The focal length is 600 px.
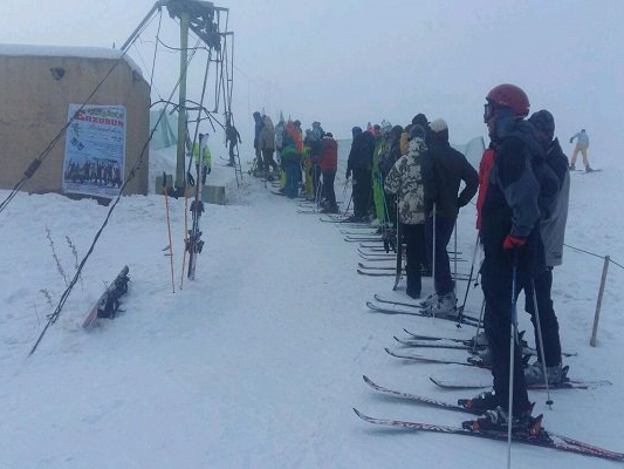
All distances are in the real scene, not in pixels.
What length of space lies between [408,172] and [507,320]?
3.66 m

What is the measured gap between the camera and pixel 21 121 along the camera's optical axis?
12.3 m

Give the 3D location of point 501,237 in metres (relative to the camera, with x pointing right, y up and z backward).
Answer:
(1.23, -0.02, -3.87)

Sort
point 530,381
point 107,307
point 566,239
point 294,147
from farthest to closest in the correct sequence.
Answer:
point 294,147
point 566,239
point 107,307
point 530,381

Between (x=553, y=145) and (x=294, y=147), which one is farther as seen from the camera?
(x=294, y=147)

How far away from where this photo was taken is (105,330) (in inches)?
241

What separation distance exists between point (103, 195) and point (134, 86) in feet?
8.66

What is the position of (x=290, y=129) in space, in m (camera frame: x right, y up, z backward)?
(-0.69, 3.41, -19.40)

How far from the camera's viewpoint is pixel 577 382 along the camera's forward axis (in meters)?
4.84

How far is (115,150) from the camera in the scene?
41.4 ft

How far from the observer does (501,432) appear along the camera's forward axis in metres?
3.82

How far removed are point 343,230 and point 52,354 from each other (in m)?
8.13

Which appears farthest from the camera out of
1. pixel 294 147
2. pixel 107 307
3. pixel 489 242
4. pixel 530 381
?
pixel 294 147

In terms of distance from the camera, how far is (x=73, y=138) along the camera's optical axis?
40.6 feet

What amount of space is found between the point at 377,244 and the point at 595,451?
304 inches

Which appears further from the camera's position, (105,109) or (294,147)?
(294,147)

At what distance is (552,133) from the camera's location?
4.70 metres

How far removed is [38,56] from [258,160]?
1150 cm

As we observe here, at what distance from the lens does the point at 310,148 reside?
17.6m

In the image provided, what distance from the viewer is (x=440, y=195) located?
6.74 meters

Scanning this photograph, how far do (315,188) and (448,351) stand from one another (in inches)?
505

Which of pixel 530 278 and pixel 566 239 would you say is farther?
pixel 566 239

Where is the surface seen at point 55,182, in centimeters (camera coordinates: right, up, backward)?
(-532, 108, -1235)
